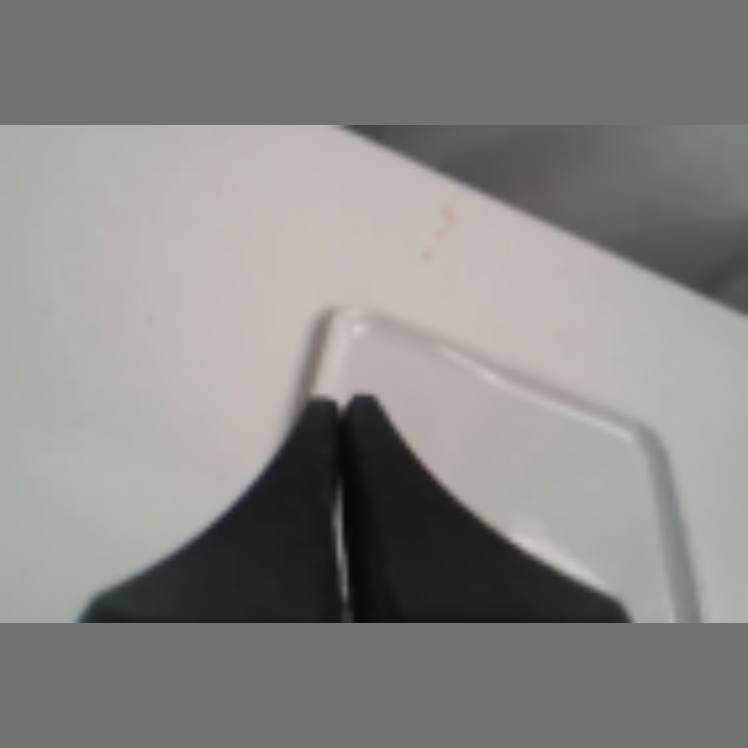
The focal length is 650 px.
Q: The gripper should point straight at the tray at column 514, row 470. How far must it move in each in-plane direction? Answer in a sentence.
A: Move 11 cm to the right and 18 cm down to align with the tray at column 514, row 470.
